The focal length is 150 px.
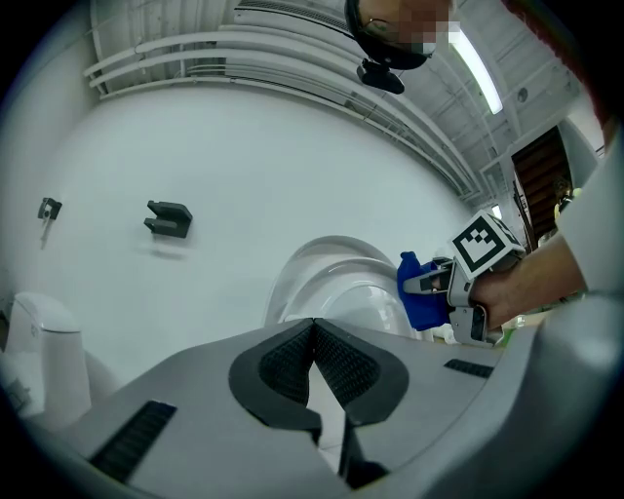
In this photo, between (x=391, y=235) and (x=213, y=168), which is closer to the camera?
(x=213, y=168)

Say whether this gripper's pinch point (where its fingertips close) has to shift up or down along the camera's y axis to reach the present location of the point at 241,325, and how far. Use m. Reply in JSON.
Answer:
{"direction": "down", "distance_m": 0.240}

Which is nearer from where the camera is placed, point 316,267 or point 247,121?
point 316,267

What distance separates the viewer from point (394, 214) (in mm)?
1011

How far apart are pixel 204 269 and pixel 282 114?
1310mm

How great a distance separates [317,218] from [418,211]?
1.107m

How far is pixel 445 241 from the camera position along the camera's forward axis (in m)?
1.276

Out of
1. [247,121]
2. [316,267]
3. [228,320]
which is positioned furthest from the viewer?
[247,121]

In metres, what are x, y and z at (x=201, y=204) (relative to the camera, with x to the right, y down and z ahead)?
(-0.494, -0.192, 0.562)

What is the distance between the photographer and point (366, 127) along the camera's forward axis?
1.419 metres

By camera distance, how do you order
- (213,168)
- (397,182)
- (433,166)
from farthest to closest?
(433,166)
(397,182)
(213,168)

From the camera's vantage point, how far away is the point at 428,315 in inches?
7.89

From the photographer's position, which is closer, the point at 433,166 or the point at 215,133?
the point at 215,133

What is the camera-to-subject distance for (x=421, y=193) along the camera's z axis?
4.497 ft

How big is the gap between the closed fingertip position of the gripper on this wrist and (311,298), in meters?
0.138

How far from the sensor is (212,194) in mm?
593

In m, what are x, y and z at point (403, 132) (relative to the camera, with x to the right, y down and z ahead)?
(1.217, -1.517, 1.461)

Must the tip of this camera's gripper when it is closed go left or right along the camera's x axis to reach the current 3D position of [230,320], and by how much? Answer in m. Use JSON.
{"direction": "left", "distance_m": 0.306}

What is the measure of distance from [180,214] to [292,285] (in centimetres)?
54.0

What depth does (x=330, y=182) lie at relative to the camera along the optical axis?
86.8 centimetres

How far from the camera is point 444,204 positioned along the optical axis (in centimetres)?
161.4

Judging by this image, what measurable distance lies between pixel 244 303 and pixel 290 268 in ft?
1.054

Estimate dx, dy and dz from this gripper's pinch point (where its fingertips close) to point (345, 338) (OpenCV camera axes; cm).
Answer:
(1.2, 0.1, -3.3)

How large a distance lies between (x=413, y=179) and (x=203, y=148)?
1968 mm

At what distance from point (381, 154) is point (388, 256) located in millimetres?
1153

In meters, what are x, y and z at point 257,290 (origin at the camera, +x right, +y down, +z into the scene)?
(-0.207, 0.173, 0.544)

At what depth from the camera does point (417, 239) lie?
104.2 centimetres
